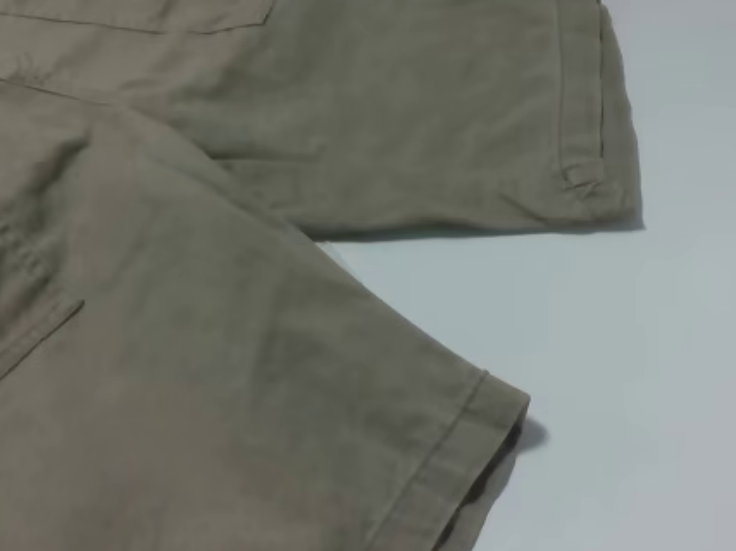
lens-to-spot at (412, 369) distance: 0.432 meters
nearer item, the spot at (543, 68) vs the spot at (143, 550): the spot at (143, 550)
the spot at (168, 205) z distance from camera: 0.472 meters
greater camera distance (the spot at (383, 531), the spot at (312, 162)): the spot at (312, 162)
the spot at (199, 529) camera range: 0.389 meters
